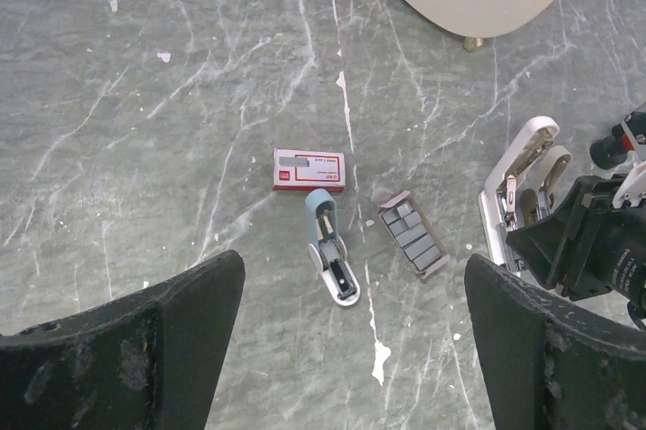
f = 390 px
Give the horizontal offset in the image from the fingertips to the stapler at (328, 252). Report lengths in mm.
32 left

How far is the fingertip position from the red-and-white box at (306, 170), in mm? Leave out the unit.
240

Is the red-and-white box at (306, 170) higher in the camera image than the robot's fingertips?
yes

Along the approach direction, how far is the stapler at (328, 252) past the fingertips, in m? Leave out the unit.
0.12

